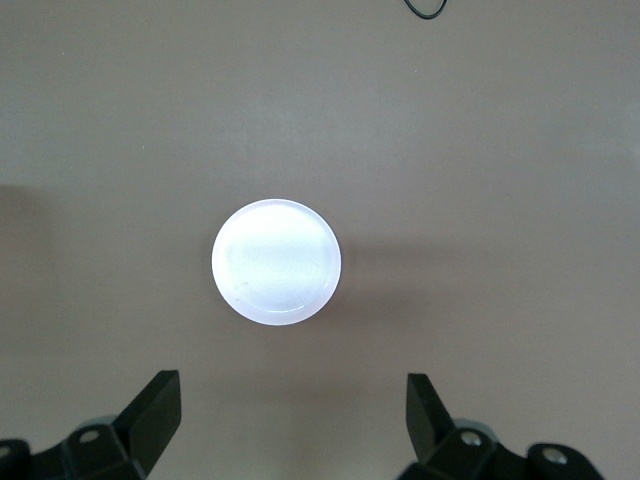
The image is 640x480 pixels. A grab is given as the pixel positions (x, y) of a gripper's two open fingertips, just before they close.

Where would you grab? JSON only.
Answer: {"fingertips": [[299, 288], [324, 321]]}

